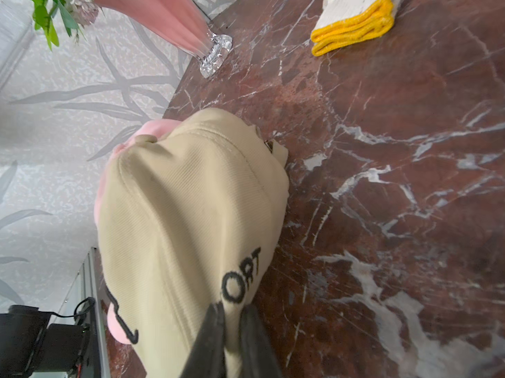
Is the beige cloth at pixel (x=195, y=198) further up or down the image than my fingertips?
up

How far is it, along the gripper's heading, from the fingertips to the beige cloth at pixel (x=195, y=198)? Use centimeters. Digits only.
3.7

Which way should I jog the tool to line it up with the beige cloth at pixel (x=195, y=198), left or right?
left

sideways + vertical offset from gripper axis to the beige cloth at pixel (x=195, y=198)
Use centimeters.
1.8 to the left, then 2.9 up

